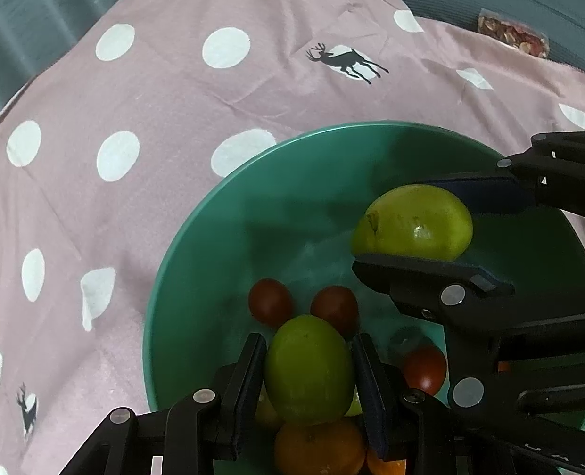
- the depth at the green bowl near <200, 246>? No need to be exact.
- about 6 inches
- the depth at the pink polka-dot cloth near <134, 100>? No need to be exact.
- about 13 inches
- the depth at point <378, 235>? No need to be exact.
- about 4 inches
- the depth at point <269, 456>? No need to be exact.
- about 5 inches
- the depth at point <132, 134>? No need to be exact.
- about 13 inches
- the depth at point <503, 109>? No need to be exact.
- about 10 inches
